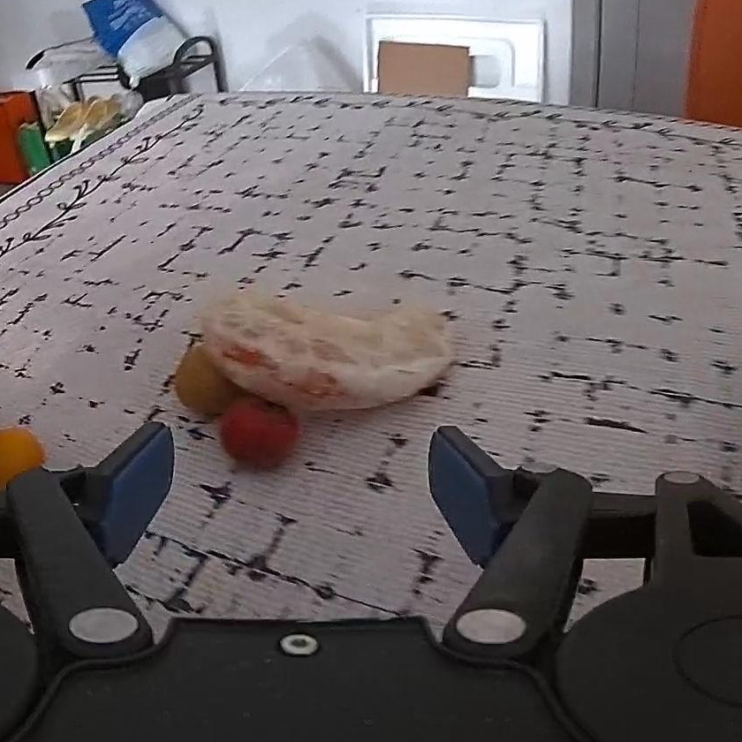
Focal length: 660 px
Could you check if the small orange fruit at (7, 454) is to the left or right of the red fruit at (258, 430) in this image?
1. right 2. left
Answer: 2
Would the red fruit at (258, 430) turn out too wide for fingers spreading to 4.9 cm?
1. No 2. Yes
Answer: 1
